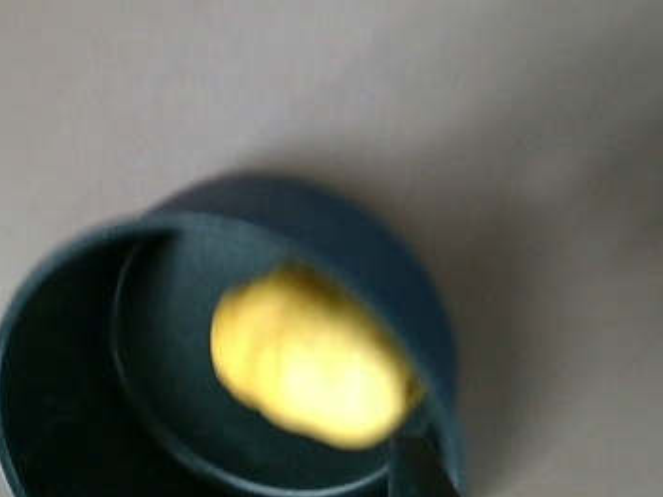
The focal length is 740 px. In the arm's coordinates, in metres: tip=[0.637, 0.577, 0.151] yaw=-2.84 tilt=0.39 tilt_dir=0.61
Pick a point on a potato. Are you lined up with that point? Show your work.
Potato: pixel (302, 351)
Going straight down, the gripper lands at: (305, 284)
Gap right in the image ≈ 0.002 m
Gap up in the image ≈ -0.021 m
Image right, in the arm's axes = (cos(yaw), sin(yaw)) = (cos(-2.84), sin(-2.84)) = (-0.955, -0.297)
Image up, in the arm's axes = (-sin(yaw), cos(yaw)) = (0.297, -0.955)
Move = gap right · image right + gap up · image up = 0.002 · (-0.955, -0.297) + (-0.021) · (0.297, -0.955) = (-0.008, 0.019) m
Target = tip + move = (0.637, 0.577) + (-0.008, 0.019) = (0.629, 0.596) m
Distance to move = √((-0.008)² + 0.019²) = 0.021 m
Lined up (within 0.02 m)? 0.021 ≥ 0.02, so no
